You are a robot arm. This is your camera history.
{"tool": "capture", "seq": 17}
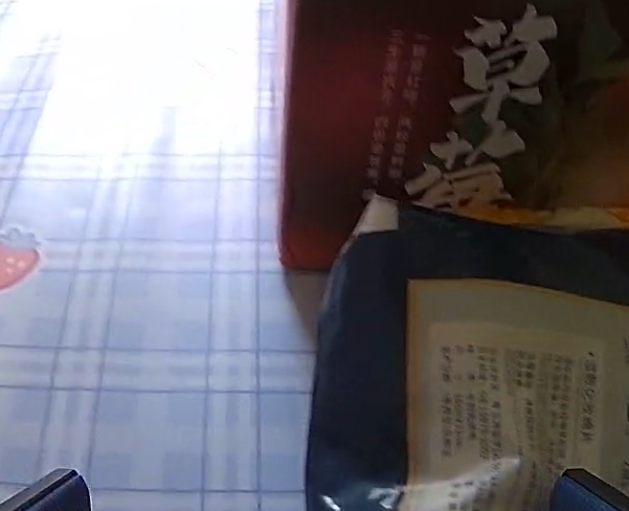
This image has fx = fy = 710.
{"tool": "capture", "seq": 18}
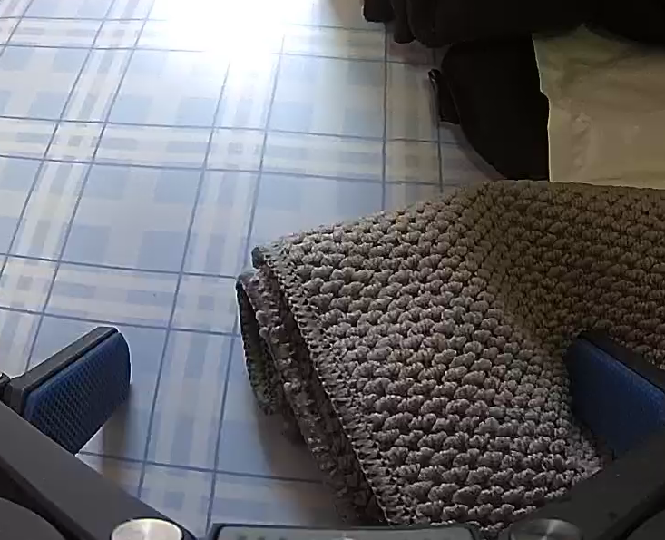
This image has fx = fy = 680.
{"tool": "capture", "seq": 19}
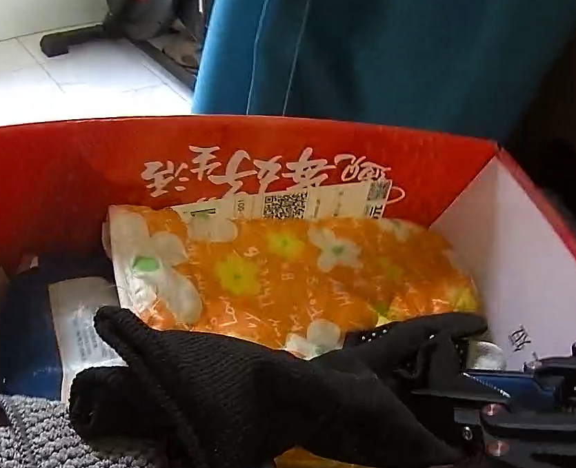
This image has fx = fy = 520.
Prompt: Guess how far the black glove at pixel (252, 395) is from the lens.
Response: Close to 136 mm.

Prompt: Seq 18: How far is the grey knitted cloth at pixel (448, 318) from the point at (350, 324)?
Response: roughly 20 mm

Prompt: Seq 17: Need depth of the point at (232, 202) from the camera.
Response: I'd say 288 mm.

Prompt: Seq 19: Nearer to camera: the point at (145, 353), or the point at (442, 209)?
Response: The point at (145, 353).

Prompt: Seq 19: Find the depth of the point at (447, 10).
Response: The camera is 366 mm from the point at (447, 10).

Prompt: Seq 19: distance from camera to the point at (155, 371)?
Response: About 126 mm from the camera.

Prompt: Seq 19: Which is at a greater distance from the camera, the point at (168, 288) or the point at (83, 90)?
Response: The point at (83, 90) is farther.

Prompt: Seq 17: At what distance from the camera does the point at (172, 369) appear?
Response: Maybe 230 mm.

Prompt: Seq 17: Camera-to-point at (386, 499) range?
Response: Roughly 148 mm.

